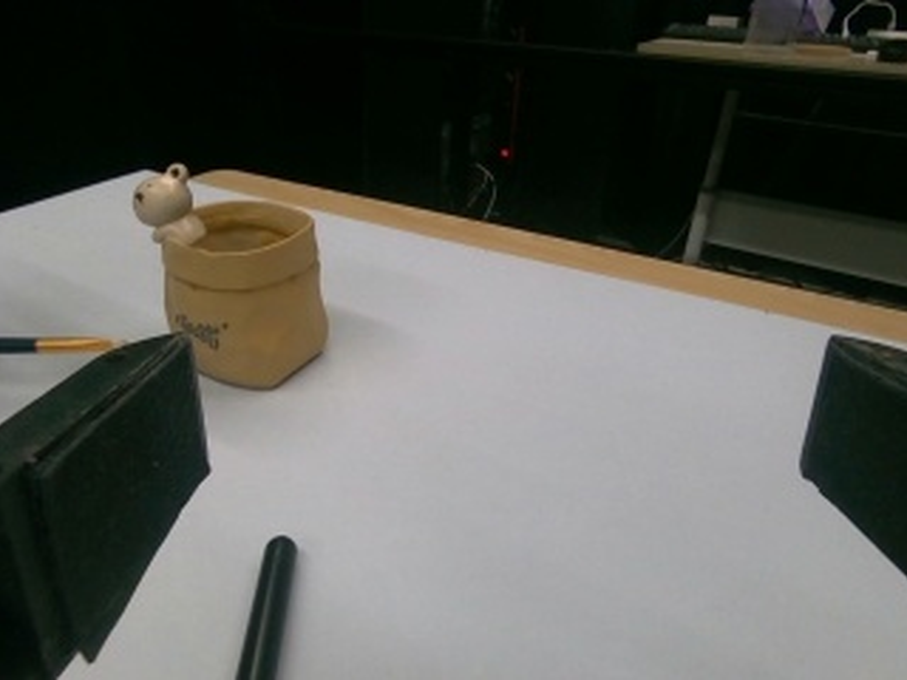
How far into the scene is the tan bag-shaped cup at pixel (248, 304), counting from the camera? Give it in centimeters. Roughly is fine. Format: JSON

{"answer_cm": 29}

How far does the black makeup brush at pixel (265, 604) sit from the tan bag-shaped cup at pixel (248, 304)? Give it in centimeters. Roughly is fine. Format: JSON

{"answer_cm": 14}

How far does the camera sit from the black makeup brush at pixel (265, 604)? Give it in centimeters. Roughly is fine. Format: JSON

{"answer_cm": 20}

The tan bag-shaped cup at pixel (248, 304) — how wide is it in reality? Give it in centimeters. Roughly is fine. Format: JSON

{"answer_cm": 8}

